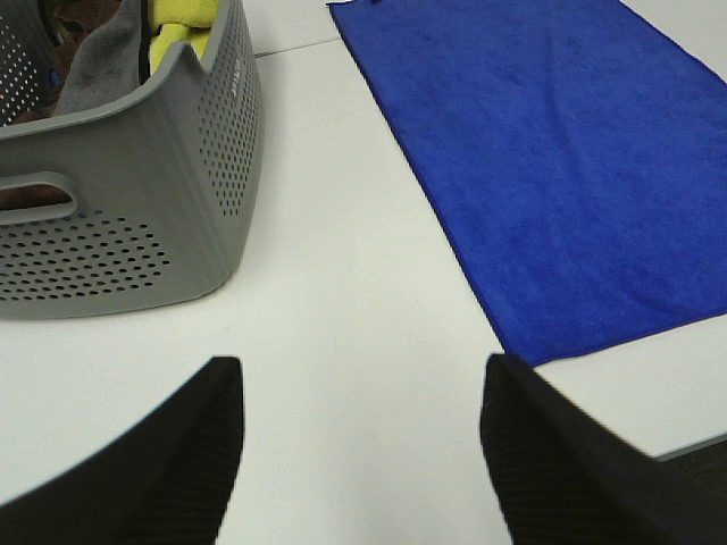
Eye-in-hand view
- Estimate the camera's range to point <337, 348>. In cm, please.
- 41.7 cm
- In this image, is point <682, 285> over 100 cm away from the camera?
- no
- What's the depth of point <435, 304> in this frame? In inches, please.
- 17.0 in
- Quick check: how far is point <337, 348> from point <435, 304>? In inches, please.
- 3.2 in
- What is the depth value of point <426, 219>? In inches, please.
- 19.4 in
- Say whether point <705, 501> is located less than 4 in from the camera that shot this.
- yes
